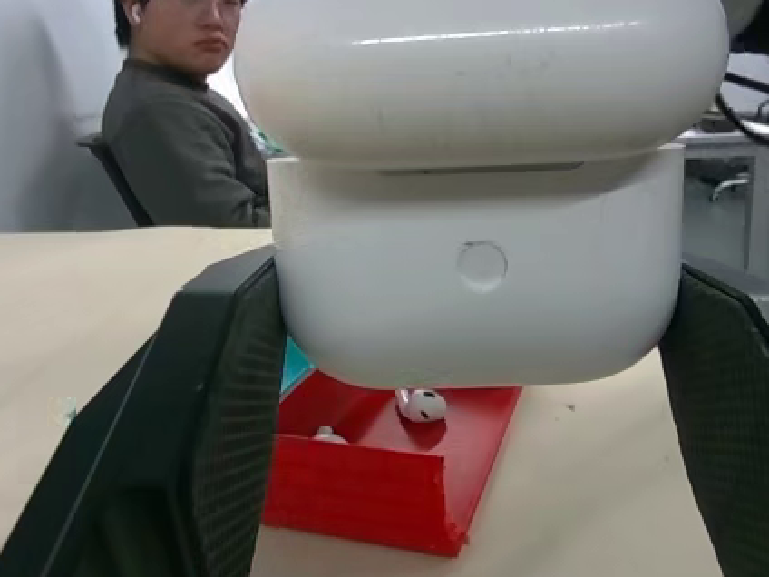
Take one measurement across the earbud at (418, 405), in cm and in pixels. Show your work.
Physical span ≈ 2.1 cm
Opposite edges: (398, 405), (445, 405)
Span in pixels = 445 - 398 = 47 px
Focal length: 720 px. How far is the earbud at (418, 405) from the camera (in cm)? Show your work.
Distance = focal length × physical span / span in pixels = 720 × 2.1 / 47 = 32.2 cm
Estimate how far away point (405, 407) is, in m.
0.323
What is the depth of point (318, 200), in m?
0.085
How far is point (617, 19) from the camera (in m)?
0.072
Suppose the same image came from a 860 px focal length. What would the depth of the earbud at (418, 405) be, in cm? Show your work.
Distance = focal length × physical span / span in pixels = 860 × 2.1 / 47 = 38.4 cm
